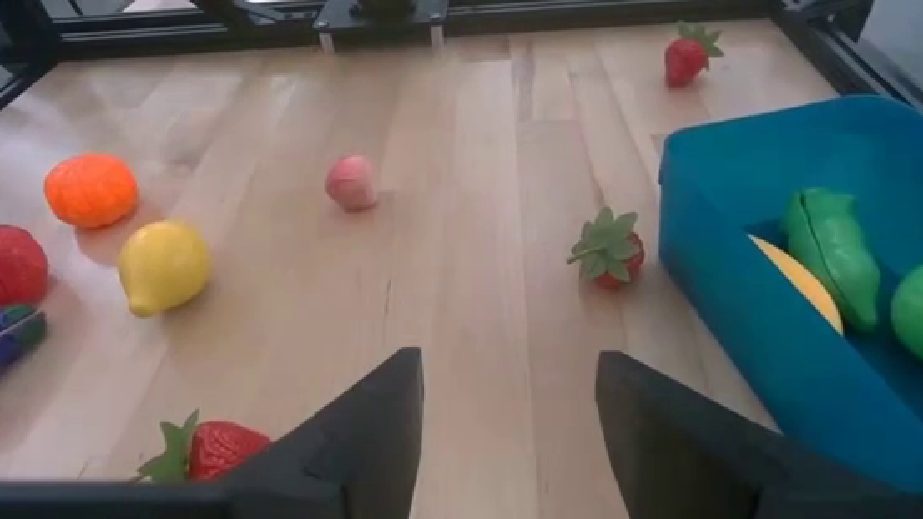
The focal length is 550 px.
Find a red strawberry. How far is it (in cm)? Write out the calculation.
Position in the image: (688, 52)
Edges: (666, 55), (723, 55)
Apparent span = 723 − 666 = 57 px
Physical span ≈ 4.6 cm
Depth = focal length × physical span ÷ apparent span = 550 × 4.6 ÷ 57 = 44.4 cm
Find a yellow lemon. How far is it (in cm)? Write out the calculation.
Position in the image: (162, 266)
Edges: (150, 224), (177, 304)
Apparent span = √((177 − 150)² + (304 − 224)²) = 84 px
Physical span ≈ 4.6 cm
Depth = focal length × physical span ÷ apparent span = 550 × 4.6 ÷ 84 = 30.1 cm
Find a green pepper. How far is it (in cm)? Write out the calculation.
Position in the image: (827, 241)
Edges: (808, 188), (858, 330)
Apparent span = √((858 − 808)² + (330 − 188)²) = 151 px
Physical span ≈ 7.6 cm
Depth = focal length × physical span ÷ apparent span = 550 × 7.6 ÷ 151 = 27.7 cm
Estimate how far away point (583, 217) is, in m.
0.33
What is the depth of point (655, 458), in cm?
8.2
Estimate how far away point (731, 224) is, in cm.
22.4
